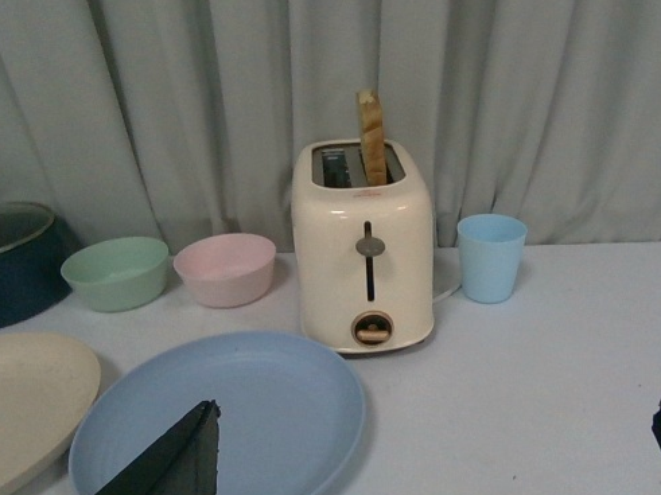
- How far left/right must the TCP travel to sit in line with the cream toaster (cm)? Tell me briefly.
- It's 1.6 centimetres to the left.
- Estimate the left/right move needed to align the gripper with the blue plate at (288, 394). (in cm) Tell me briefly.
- Best guess: 8.5 centimetres to the left.
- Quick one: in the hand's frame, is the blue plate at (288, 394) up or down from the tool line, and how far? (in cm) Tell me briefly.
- You'd move 26.1 centimetres down.
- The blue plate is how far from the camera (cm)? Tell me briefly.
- 48.6 centimetres.
